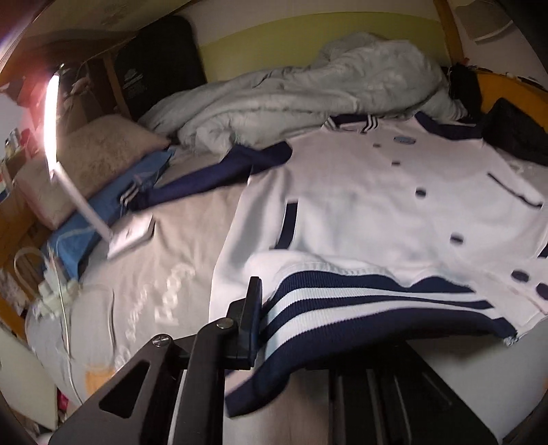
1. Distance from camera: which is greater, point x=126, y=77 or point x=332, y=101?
Point x=126, y=77.
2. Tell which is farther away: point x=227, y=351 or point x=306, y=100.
Point x=306, y=100.
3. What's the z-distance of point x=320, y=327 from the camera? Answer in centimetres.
6.7 cm.
